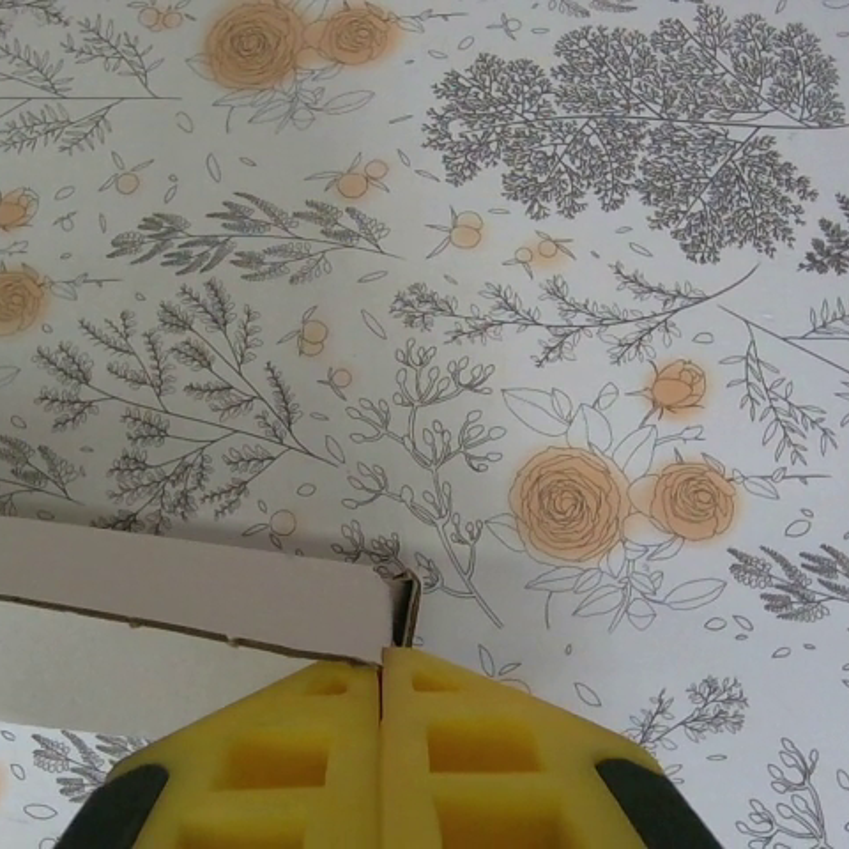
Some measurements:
What lateral offset separates the box at 66,602 from the gripper's fingertips, in millimeters?
Answer: Measured left/right from the fingertips, the box at 66,602 sits 47 mm to the left.
From the tips of the fingers, how far forward along the approach axis is the box at 66,602, in millimeters?
Answer: Depth-wise, along the approach, the box at 66,602 lies in front of the fingers by 14 mm.
In the wrist camera's image, what's the vertical gap between the box at 66,602 and the gripper's pointing direction, in millimeters?
Answer: Measured in the wrist cam image, the box at 66,602's vertical distance from the end effector's aim line is 3 mm up.
